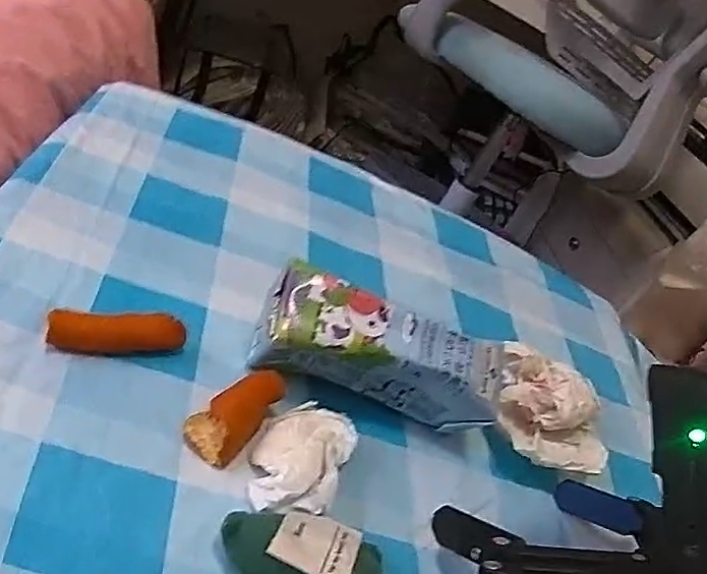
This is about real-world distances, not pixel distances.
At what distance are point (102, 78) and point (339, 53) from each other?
3.614ft

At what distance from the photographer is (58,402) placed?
23.0 cm

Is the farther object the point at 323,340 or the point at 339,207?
the point at 339,207

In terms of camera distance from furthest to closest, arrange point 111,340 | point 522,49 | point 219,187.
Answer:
1. point 522,49
2. point 219,187
3. point 111,340

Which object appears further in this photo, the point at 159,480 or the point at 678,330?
the point at 678,330

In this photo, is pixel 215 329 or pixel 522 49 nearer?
pixel 215 329

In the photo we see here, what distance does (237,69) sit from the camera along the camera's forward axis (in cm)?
132.6

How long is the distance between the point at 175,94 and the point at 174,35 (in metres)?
0.156

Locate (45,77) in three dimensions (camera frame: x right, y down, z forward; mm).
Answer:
(-218, -168, 415)

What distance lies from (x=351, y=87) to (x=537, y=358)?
1.222m

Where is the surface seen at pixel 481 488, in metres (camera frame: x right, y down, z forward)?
(0.070, 0.102, 0.316)

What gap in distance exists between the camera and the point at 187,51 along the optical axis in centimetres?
130.7

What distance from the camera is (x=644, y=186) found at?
79.6cm

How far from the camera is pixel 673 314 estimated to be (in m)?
0.964

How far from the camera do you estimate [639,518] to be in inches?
10.92

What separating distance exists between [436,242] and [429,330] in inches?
8.47

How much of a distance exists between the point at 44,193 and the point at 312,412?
0.647 feet

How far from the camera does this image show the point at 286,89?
140.1 cm

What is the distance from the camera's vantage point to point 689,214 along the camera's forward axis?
100.2cm

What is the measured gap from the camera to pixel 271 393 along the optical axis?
0.271 metres

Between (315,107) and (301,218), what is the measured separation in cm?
106.1

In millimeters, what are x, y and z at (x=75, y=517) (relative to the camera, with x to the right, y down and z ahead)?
(-98, 80, 196)

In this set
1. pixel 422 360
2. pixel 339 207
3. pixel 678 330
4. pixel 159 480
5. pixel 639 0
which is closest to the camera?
pixel 159 480
